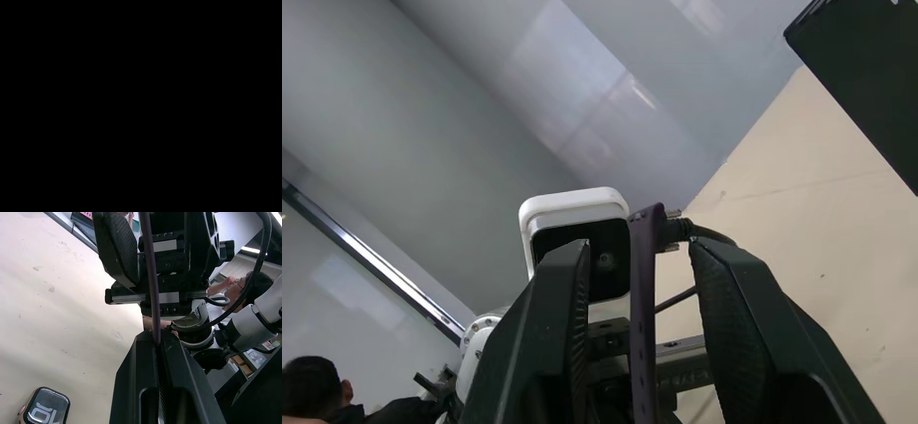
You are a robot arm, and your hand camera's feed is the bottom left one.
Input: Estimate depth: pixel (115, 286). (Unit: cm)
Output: Roughly 13 cm from the viewpoint.
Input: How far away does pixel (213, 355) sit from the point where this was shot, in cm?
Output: It's roughly 31 cm from the lens.
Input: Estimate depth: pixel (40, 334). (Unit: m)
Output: 0.21 m from the camera.
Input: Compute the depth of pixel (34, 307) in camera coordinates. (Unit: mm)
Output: I'd estimate 240 mm.
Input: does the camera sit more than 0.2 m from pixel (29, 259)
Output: Yes.
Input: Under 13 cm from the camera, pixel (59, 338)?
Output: No.
